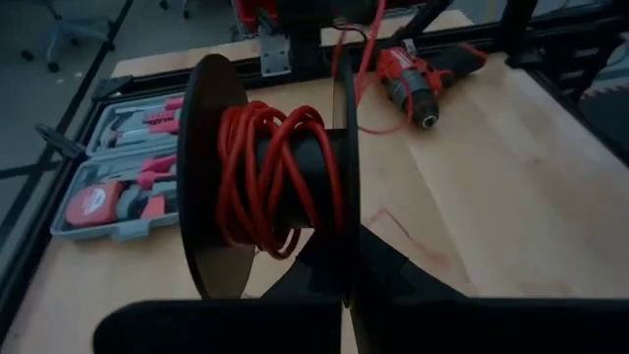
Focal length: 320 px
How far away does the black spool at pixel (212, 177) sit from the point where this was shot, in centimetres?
10.1 cm

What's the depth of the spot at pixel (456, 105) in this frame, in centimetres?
49.3 cm

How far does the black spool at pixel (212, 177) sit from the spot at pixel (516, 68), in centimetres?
61.0 cm

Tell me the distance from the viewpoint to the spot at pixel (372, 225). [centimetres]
36.9 cm

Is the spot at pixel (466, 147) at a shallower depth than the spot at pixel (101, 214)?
no

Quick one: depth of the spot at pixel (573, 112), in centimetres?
45.9 cm

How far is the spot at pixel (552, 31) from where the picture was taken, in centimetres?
56.6 cm

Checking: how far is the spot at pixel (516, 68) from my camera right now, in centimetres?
54.1 cm

